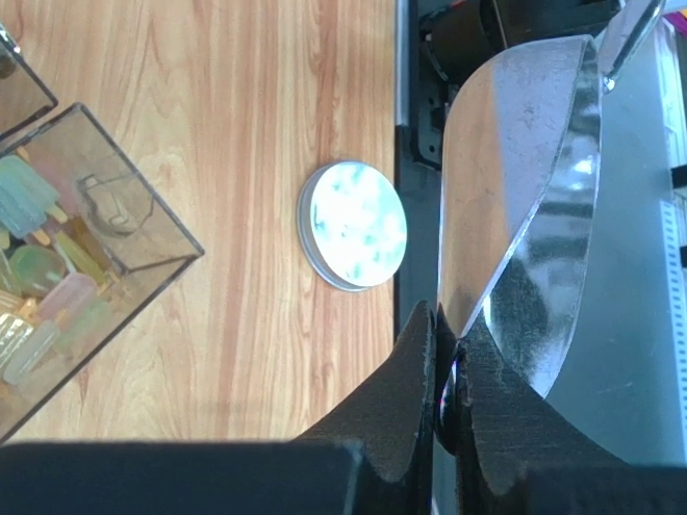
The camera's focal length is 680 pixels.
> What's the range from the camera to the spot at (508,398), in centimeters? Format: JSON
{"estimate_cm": 9.2}
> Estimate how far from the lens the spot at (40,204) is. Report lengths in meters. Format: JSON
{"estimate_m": 0.326}
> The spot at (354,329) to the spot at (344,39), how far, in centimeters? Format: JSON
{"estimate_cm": 20.8}
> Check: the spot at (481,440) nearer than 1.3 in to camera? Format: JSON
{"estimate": false}
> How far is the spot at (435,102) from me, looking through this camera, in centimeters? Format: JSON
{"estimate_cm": 52.8}
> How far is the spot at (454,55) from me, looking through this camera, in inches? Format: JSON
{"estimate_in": 20.0}
